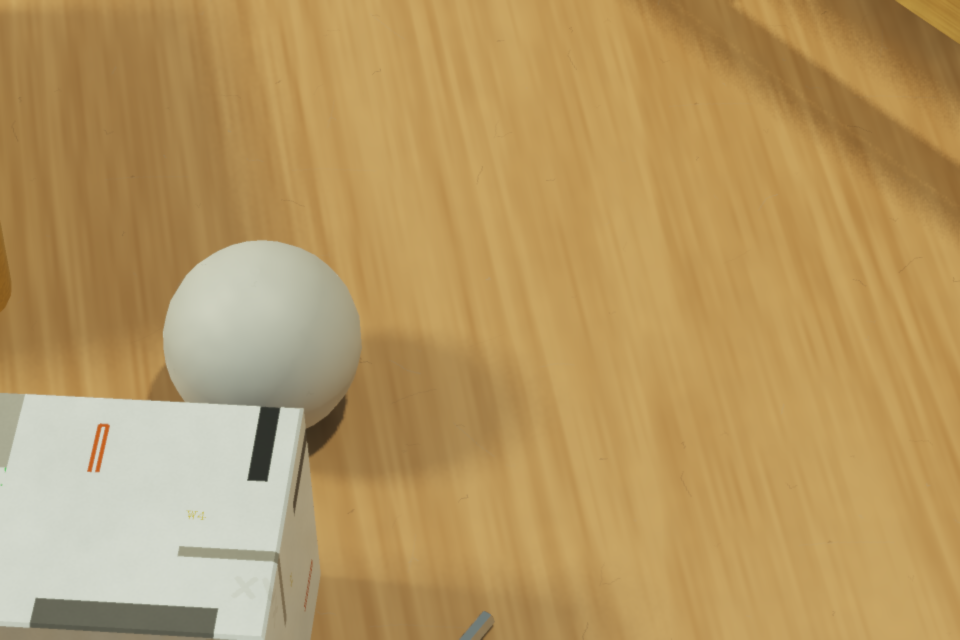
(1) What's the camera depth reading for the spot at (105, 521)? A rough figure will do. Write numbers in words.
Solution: Seven hundred eighteen millimetres
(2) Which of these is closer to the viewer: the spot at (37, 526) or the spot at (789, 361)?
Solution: The spot at (37, 526)
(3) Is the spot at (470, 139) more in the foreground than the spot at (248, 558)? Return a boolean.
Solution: False
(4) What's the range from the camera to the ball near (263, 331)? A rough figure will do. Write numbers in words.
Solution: Seven hundred eighty-five millimetres
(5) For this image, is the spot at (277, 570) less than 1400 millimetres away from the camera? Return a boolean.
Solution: True
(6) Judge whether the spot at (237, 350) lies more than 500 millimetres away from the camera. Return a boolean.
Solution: True
